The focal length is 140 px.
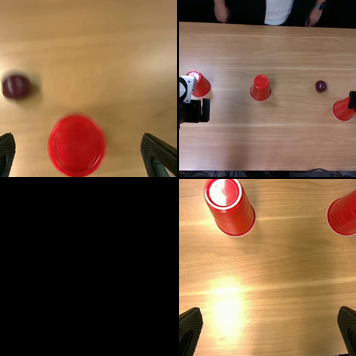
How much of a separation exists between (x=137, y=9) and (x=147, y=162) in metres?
0.394

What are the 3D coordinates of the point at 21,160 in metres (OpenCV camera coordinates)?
(-0.118, 0.129, 0.244)

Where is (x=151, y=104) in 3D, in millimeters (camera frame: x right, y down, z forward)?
(129, 34, 302)

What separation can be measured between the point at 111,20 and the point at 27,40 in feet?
0.687

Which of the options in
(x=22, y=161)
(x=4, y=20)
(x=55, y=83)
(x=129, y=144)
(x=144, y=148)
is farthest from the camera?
(x=4, y=20)

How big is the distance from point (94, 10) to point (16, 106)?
0.295 m

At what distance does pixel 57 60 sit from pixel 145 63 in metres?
0.198

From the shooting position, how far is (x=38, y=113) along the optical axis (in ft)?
0.894

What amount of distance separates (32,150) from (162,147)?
9.44 inches

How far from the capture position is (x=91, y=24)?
1.148ft

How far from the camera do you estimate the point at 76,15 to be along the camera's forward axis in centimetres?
35.5

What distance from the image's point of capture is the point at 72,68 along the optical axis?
1.015 feet

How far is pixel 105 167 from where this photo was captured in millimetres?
256

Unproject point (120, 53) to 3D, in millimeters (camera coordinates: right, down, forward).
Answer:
(72, -80, 332)

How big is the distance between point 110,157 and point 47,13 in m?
0.355

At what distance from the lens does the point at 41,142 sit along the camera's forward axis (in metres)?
0.257

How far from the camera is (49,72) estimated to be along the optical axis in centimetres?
30.1

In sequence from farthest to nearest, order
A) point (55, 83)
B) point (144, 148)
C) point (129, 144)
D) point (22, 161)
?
point (55, 83) > point (129, 144) > point (22, 161) > point (144, 148)

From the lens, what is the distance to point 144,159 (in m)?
0.094

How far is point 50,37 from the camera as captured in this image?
12.91 inches

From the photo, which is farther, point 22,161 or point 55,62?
point 55,62

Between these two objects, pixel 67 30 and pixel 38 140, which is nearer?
pixel 38 140

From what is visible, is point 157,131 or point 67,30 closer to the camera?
point 157,131
